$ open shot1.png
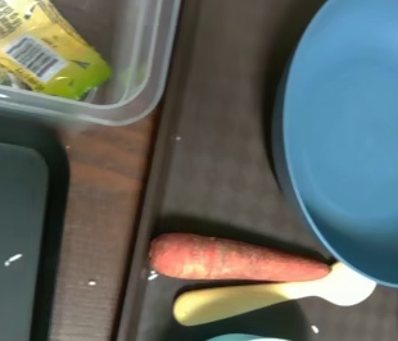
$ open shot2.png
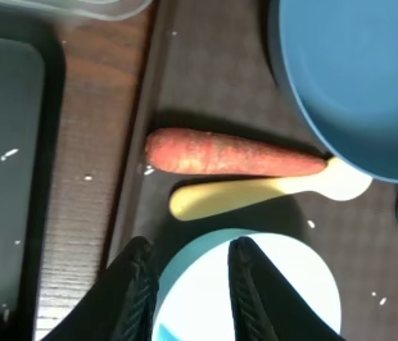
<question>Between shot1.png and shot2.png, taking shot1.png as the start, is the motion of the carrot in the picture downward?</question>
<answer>no</answer>
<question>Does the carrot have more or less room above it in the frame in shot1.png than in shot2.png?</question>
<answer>more</answer>
